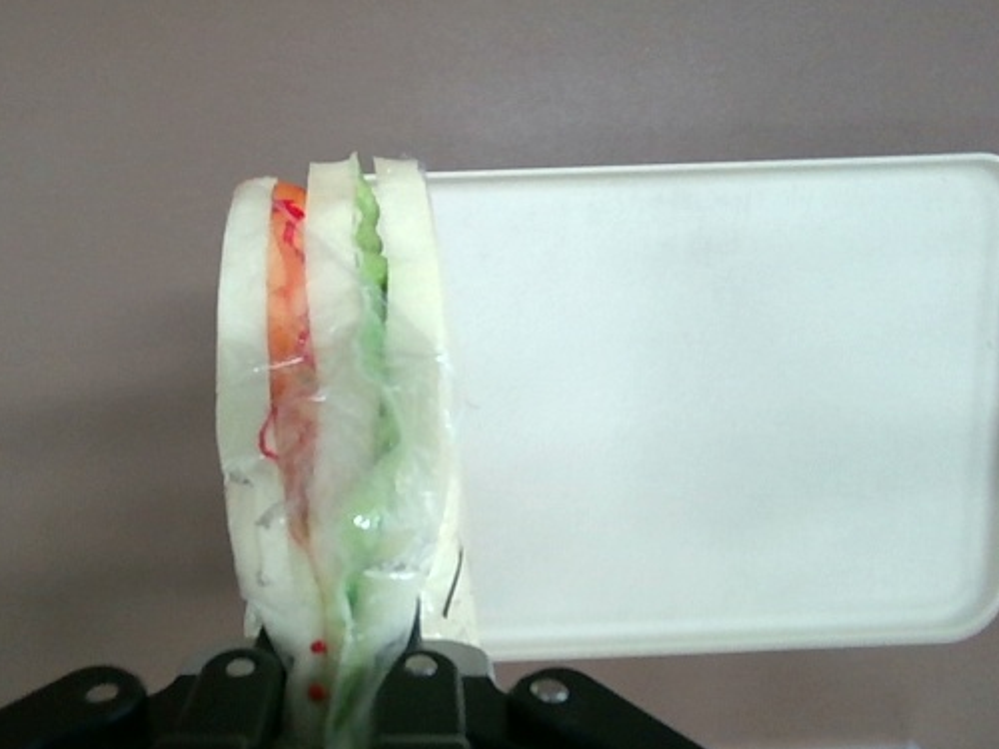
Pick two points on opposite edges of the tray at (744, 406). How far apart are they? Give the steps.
Real size ≈ 27.2 cm
Edges: (724, 164), (741, 649)
Size in pixels = √((741 - 724)² + (649 - 164)²) = 485 px
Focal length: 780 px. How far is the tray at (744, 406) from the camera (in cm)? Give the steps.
Depth = focal length × real size / size in pixels = 780 × 27.2 / 485 = 43.7 cm
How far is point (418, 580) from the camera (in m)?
0.131
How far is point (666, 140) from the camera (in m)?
0.401
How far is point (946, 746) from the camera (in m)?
0.452
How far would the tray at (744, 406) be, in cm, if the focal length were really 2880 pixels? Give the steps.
Depth = focal length × real size / size in pixels = 2880 × 27.2 / 485 = 161.5 cm
